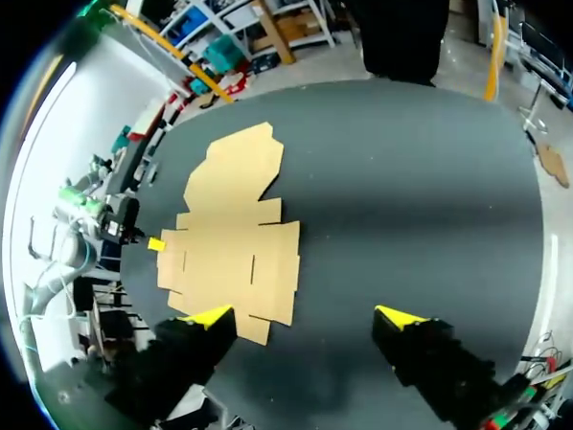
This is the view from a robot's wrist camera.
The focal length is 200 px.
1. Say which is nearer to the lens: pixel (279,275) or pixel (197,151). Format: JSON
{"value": "pixel (279,275)"}
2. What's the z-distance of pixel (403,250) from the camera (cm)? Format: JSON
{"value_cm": 20.6}
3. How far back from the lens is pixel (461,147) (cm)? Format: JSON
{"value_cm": 19.9}
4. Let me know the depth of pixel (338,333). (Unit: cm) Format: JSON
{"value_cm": 20.9}
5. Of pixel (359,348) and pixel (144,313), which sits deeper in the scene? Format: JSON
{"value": "pixel (144,313)"}
